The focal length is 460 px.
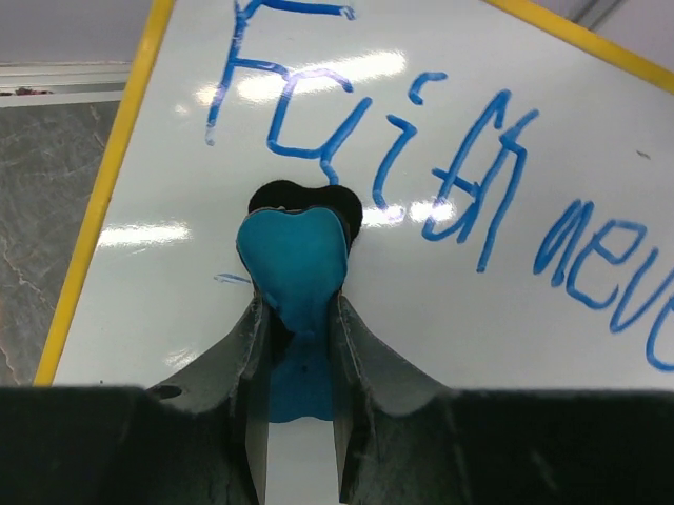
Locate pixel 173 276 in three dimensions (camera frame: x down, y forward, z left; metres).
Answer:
(0.008, 0.147, 0.054)

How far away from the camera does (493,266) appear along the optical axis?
0.168 meters

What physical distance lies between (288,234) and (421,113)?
62mm

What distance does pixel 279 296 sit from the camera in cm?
13.2

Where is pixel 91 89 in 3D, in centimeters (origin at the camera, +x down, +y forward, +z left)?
(-12.4, 33.4, 18.8)

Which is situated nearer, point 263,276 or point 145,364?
point 263,276

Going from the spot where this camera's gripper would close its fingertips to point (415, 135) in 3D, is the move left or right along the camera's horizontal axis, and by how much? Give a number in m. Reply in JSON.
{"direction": "right", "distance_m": 0.037}

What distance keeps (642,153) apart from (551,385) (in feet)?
0.305

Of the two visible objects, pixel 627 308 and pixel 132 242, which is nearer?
pixel 132 242

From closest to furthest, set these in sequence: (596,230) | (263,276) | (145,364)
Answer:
(263,276), (145,364), (596,230)

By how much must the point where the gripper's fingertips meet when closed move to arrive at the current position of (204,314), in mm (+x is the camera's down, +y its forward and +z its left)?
(4, 3, 33)

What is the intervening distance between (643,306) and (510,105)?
3.82 inches

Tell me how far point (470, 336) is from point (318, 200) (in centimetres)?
7.7

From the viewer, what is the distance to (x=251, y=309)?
0.126m

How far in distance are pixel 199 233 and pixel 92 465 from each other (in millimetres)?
120

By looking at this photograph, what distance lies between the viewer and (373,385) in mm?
77

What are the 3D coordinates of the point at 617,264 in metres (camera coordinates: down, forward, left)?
(0.005, 0.177, -0.105)

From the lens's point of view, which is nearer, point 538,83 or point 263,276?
point 263,276

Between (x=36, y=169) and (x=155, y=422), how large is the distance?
0.301 metres

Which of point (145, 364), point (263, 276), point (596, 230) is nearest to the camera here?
point (263, 276)

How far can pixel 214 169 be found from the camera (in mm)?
142

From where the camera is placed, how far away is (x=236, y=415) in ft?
0.197

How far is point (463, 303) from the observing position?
0.169m

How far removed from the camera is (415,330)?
6.62 inches

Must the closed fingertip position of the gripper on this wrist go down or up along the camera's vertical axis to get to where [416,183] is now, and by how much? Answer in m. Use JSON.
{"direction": "up", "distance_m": 0.041}

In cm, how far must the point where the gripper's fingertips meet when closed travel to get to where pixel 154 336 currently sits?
5.2

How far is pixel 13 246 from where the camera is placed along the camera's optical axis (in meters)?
0.250
